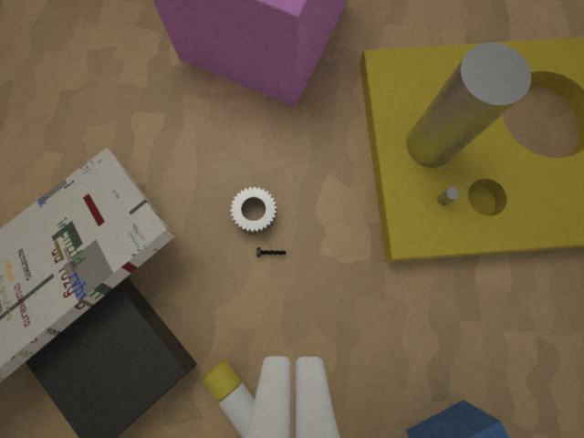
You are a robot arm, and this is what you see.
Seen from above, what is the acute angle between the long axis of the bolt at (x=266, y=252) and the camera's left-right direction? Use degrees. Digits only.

1

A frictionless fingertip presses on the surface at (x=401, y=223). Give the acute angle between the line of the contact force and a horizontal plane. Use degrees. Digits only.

90

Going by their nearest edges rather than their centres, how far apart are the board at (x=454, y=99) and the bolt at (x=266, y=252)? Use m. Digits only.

0.054

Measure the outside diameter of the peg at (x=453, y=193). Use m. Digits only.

0.006

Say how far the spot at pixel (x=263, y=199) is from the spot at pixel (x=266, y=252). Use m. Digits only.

0.029

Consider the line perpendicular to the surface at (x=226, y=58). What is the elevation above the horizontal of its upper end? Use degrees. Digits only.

0

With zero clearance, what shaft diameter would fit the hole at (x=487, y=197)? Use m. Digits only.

0.021

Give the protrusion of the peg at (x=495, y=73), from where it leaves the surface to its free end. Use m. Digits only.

0.066

